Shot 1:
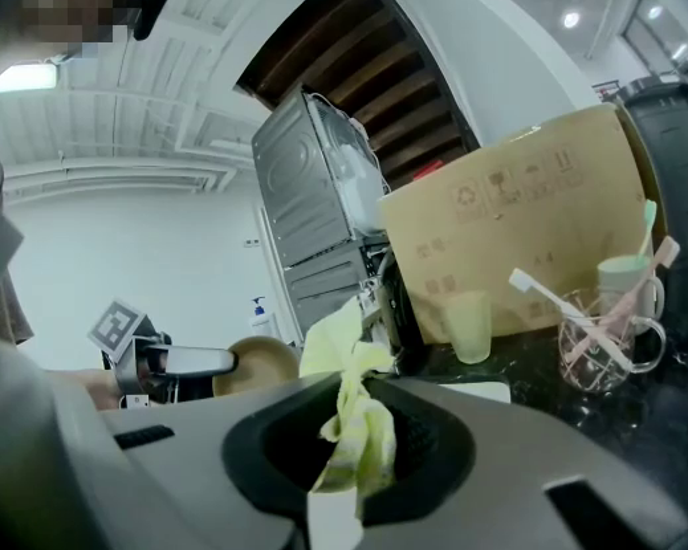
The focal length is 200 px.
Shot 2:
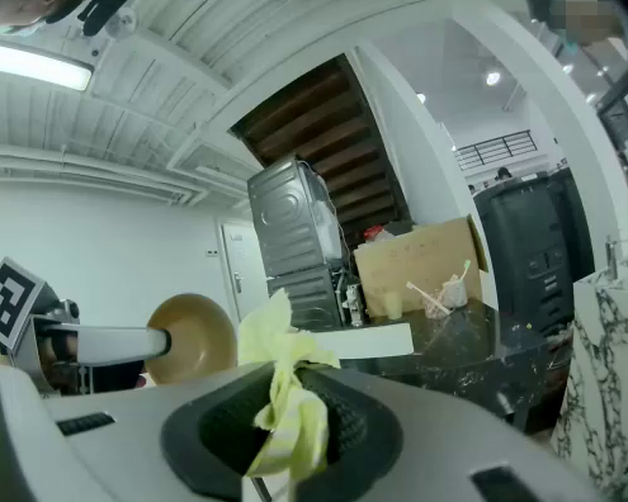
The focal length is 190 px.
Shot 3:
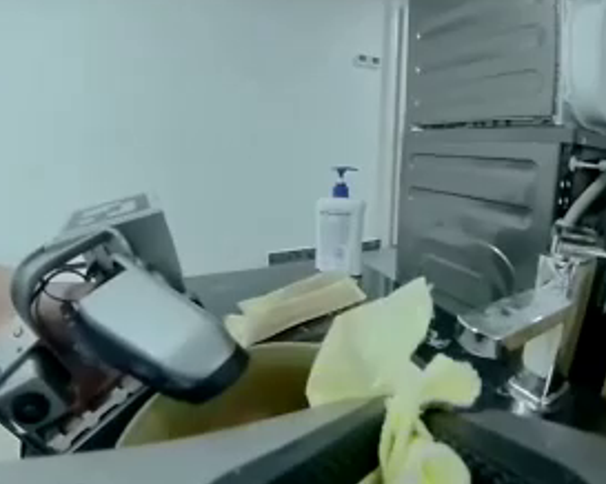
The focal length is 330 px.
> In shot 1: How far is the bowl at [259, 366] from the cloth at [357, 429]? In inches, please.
8.0
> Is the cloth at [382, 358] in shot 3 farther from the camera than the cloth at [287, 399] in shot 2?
Yep
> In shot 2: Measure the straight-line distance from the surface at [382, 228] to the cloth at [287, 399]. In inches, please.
46.0
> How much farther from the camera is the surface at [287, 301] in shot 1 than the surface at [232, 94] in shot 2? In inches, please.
54.2
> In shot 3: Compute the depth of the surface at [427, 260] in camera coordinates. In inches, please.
34.5
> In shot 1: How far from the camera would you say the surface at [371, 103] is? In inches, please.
53.7
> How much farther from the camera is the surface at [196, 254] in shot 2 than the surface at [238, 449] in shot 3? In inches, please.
91.7
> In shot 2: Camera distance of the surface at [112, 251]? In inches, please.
54.7
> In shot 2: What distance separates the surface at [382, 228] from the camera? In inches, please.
45.2
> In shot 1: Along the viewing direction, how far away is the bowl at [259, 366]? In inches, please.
9.4
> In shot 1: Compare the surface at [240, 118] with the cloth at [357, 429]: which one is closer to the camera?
cloth at [357, 429]
